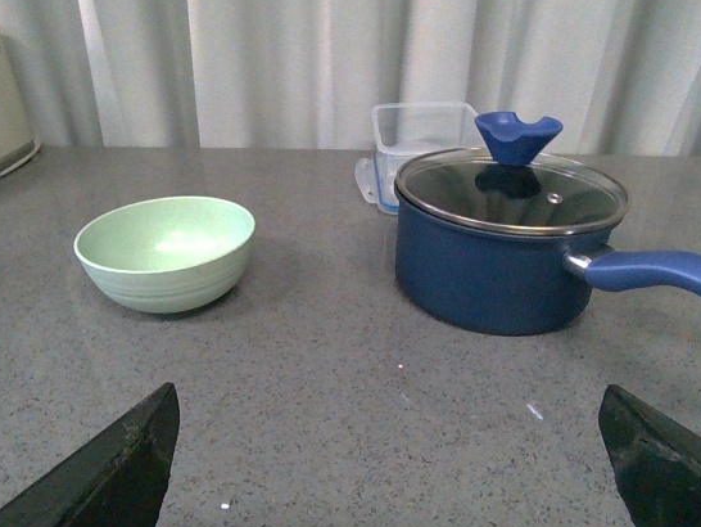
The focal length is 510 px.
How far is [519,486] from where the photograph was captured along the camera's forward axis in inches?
10.27

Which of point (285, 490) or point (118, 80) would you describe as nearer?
point (285, 490)

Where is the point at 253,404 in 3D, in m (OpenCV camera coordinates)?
(-0.059, 0.086, 0.308)

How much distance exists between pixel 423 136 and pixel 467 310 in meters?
0.441

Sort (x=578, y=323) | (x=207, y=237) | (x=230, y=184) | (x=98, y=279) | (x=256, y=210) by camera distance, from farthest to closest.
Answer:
1. (x=230, y=184)
2. (x=256, y=210)
3. (x=207, y=237)
4. (x=578, y=323)
5. (x=98, y=279)

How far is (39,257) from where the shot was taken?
46.7cm

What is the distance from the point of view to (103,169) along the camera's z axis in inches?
26.95

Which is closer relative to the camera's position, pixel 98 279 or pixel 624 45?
pixel 98 279

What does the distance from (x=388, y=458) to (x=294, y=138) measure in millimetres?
605

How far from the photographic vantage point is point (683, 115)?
0.751m

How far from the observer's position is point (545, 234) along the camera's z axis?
32.4 centimetres

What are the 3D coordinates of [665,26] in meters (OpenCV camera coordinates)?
(0.431, -0.324, 0.715)

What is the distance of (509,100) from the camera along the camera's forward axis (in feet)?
2.476

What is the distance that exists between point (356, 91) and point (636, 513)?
70.3cm

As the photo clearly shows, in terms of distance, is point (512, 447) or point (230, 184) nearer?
point (512, 447)

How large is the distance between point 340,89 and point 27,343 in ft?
1.726

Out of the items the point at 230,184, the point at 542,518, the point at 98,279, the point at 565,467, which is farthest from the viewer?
the point at 230,184

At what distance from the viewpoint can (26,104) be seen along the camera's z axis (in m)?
0.739

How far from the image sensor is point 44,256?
0.470m

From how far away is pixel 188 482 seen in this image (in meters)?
0.259

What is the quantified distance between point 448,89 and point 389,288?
407 mm

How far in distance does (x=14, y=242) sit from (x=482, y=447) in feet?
1.563

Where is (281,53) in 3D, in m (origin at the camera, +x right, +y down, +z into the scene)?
(-0.098, -0.299, 0.734)
